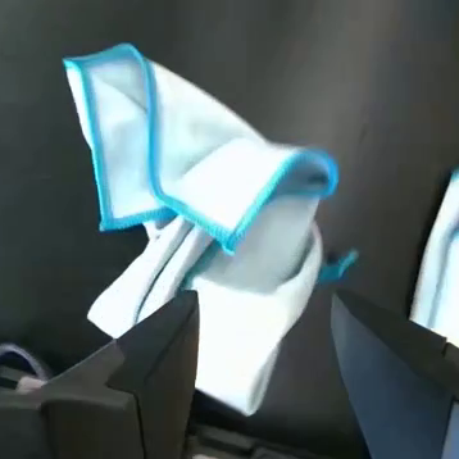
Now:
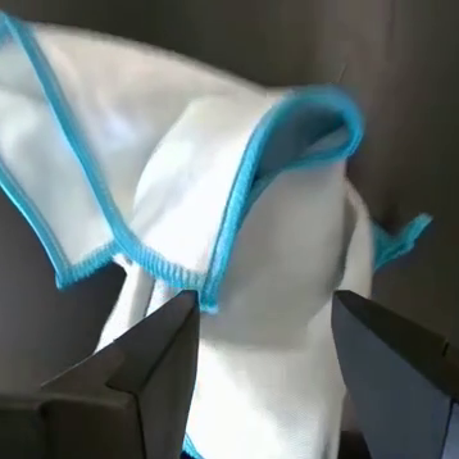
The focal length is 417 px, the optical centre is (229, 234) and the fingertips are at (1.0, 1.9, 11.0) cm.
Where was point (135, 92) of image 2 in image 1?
[202, 121]
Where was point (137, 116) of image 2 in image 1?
[197, 136]
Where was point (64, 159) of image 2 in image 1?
[136, 148]
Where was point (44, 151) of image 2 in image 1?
[126, 137]
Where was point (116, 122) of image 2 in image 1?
[183, 135]
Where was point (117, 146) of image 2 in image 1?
[176, 151]
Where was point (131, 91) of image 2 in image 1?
[200, 120]
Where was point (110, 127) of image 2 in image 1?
[178, 137]
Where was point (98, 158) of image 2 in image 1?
[161, 154]
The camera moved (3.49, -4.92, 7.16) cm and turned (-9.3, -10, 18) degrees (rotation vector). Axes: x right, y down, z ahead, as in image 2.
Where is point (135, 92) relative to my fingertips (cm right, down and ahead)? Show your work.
Same point in image 1: (202, 121)
Lens distortion: small
Without the rotation = (202, 121) rotated by (9.3, 10, -18) degrees = (228, 49)
Disparity in x = 228 - 135 = 93 px
Pixels from centre = 228 - 229 = -1 px
Depth = (focal length * move right - pixels from centre * move ahead) / disparity = (417 * 3.49 - (-1) * 7.16) / 93 = (1455.33 - (-7.16)) / 93 = 1462.49 / 93 = 15.7 cm
Right of the camera = (x - centre x) * depth / focal length = (135 - 229) * 15.7 / 417 = -3.5 cm
Down from the camera = (y - centre y) * depth / focal length = (92 - 234) * 15.7 / 417 = -5.3 cm
From the fingertips = (right, down, depth) - fingertips = (-3.5, -5.3, 15.7) - (1.0, 1.9, 11.0) = (-4.5, -7.2, 4.7) cm
Between the fingers? no
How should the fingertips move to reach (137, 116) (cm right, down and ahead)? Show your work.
Same point in image 1: (197, 136)
Lens distortion: small
Without the rotation = (197, 136) rotated by (9.3, 10, -18) degrees = (228, 67)
Disparity in x = 228 - 137 = 91 px
Pixels from centre = 228 - 229 = -1 px
Depth = (focal length * move right - pixels from centre * move ahead) / disparity = (417 * 3.49 - (-1) * 7.16) / 91 = (1455.33 - (-7.16)) / 91 = 1462.49 / 91 = 16.1 cm
Right of the camera = (x - centre x) * depth / focal length = (137 - 229) * 16.1 / 417 = -3.6 cm
Down from the camera = (y - centre y) * depth / focal length = (116 - 234) * 16.1 / 417 = -4.6 cm
From the fingertips = (right, down, depth) - fingertips = (-3.6, -4.6, 16.1) - (1.0, 1.9, 11.0) = (-4.6, -6.5, 5.1) cm
Between the fingers? no
